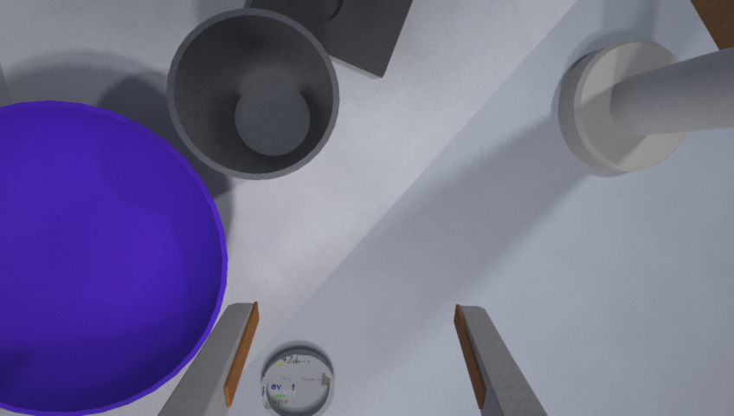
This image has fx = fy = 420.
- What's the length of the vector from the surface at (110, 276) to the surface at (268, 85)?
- Approximately 15.9 cm
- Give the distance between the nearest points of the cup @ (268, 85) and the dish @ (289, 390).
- Approximately 12.9 cm
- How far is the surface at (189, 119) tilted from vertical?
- Approximately 8 deg
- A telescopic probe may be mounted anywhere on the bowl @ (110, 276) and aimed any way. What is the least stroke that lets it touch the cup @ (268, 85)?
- Approximately 1.6 cm
